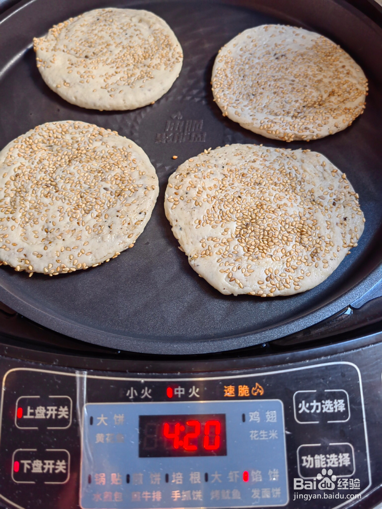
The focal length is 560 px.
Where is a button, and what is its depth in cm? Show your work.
Location: (40, 466)
Edge pixels: (11, 467), (70, 465)
Size in pixels = sqrt((70 - 11)^2 + (467 - 465)^2) = 59 px
Physical size ≈ 2.8 cm
Depth = focal length * physical size / size in pixels = 560 * 2.8 / 59 = 26.6 cm
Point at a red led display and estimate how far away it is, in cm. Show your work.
Location: (182, 435)
Edge pixels: (139, 436), (224, 435)
Size in pixels = sqrt((224 - 139)^2 + (436 - 435)^2) = 85 px
Physical size ≈ 4.1 cm
Depth = focal length * physical size / size in pixels = 560 * 4.1 / 85 = 27.0 cm
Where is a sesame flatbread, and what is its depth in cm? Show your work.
Location: (262, 219)
Edge pixels: (164, 206), (361, 229)
Size in pixels = sqrt((361 - 164)^2 + (229 - 206)^2) = 198 px
Physical size ≈ 12.4 cm
Depth = focal length * physical size / size in pixels = 560 * 12.4 / 198 = 35.1 cm
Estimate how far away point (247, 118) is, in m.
0.38
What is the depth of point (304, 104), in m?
0.39
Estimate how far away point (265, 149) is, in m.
0.37
